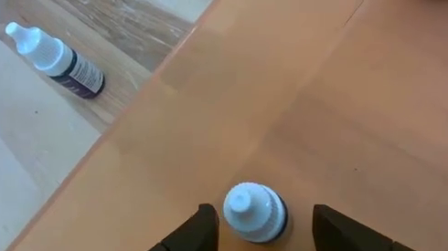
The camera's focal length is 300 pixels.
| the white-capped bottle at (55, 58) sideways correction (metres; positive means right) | -0.097 |
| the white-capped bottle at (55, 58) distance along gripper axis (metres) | 0.052 |
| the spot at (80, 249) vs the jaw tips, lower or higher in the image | lower |
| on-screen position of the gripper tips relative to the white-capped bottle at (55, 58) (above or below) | below |
